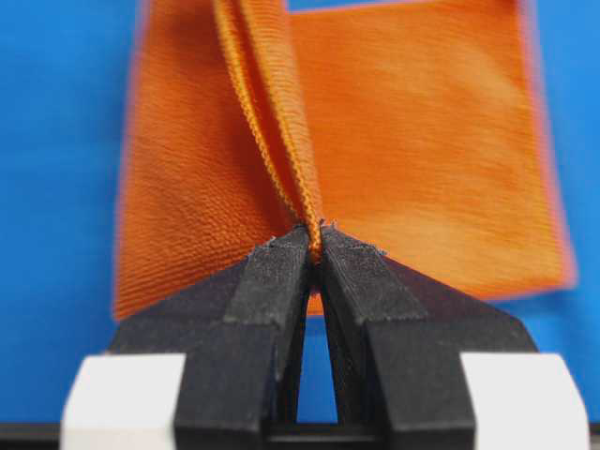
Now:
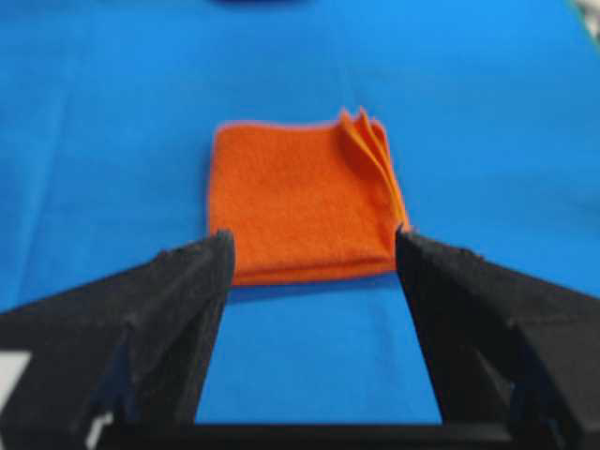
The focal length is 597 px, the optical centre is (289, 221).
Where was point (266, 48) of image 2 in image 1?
out of view
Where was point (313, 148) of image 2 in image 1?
[388, 39]
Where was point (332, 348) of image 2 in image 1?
out of view
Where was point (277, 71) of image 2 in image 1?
out of view
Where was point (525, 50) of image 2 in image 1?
out of view
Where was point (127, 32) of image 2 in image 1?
out of view
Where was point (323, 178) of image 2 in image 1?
[409, 106]
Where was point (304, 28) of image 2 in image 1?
out of view
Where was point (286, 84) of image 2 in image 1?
out of view
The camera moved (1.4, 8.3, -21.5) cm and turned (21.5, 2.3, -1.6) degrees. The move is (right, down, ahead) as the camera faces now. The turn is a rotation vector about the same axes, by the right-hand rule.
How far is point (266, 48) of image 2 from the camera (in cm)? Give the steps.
Same point in image 1: out of view, so can't triangulate
Depth by eye ~ 60.1 cm
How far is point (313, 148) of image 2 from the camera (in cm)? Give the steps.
Same point in image 1: (388, 39)
Lens distortion: small
With the camera's turn undone = (388, 39) rotated by (-21.5, -2.3, 1.6) degrees = (362, 271)
Parallax in y = 271 - 148 = 123 px
Pixels from centre = 271 - 221 = 50 px
Depth = (focal length * move down - pixels from centre * move ahead) / parallax = (597 * 8.3 - 50 * (-21.5)) / 123 = (4955.1 - (-1075)) / 123 = 6030.1 / 123 = 49.0 cm
